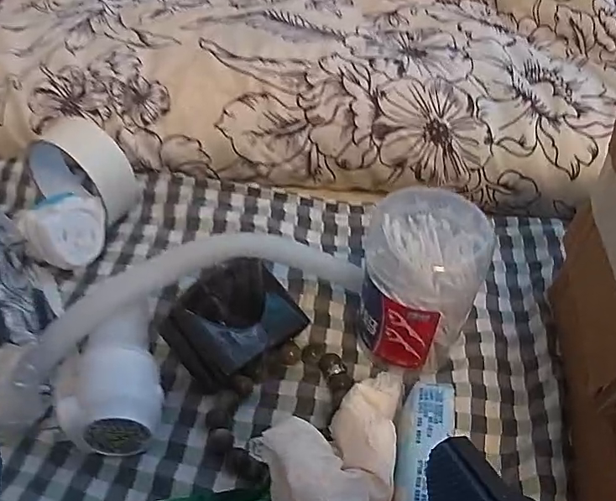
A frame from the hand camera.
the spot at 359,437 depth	7.6 in
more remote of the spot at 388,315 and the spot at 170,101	the spot at 170,101
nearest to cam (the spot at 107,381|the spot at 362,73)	the spot at 107,381
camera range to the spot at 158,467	8.6 in
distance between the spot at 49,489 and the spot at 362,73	12.9 in
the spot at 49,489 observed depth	7.9 in
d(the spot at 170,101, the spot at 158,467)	10.0 in
